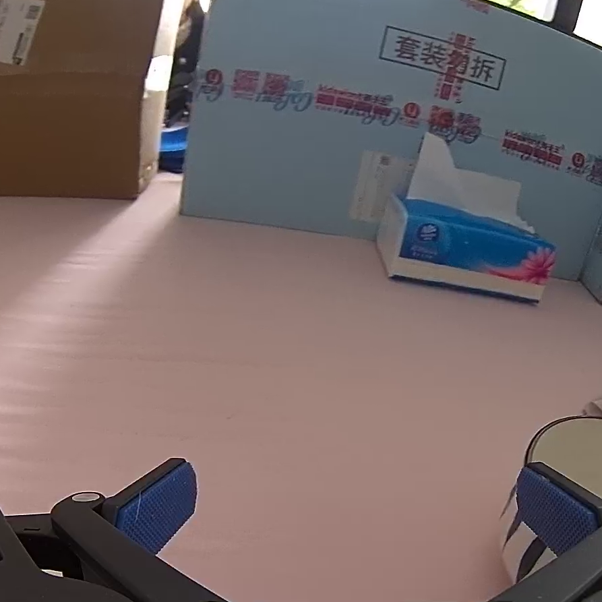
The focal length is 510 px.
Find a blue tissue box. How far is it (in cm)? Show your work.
Location: (427, 241)
Opposite edges: (459, 287), (472, 215)
Size in pixels = √((472 − 459)² + (287 − 215)²) = 73 px
Actual size ≈ 6.7 cm
Depth = focal length × actual size / size in pixels = 510 × 6.7 / 73 = 46.8 cm
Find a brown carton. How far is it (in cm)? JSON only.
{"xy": [22, 77], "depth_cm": 39.0}
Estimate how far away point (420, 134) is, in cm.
47.8
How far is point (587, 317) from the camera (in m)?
0.489
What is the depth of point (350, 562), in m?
0.185
